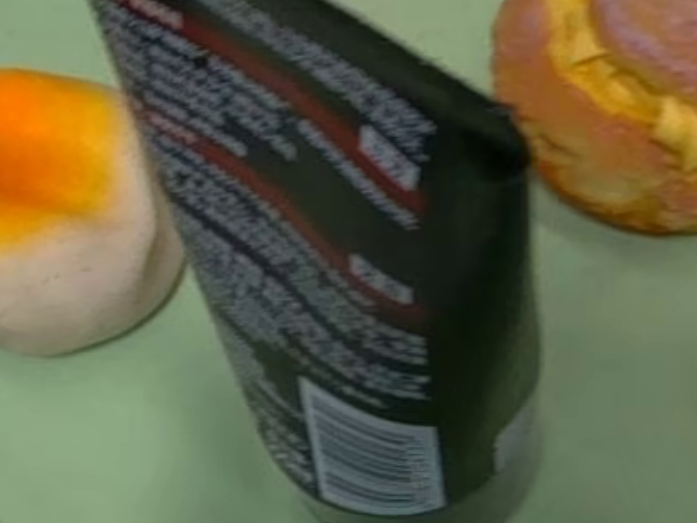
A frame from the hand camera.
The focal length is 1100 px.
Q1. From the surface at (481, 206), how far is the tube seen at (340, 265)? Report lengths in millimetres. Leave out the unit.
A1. 26

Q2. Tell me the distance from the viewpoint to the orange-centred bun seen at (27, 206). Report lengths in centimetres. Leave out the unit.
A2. 22.2

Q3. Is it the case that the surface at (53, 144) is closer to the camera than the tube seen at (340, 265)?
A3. nope

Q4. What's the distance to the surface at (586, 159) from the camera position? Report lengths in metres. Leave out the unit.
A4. 0.210

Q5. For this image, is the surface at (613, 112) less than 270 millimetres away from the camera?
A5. yep

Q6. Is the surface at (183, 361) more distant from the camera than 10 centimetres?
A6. yep

